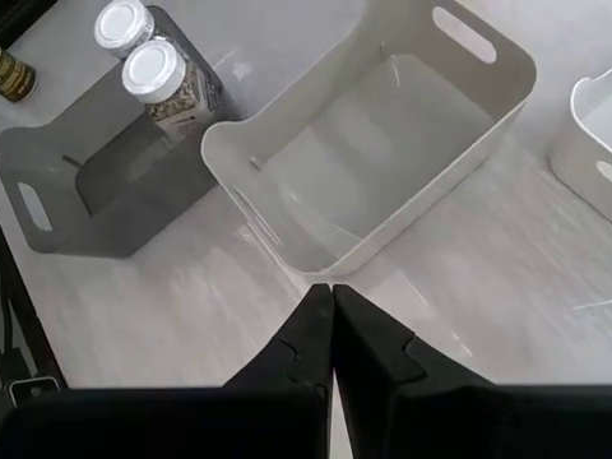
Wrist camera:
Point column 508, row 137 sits thirteen inches from the camera.
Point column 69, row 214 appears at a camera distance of fifteen inches.
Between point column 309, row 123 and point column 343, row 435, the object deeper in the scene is point column 309, row 123.
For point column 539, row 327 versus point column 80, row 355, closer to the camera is point column 539, row 327.
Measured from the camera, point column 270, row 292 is thirteen inches away.
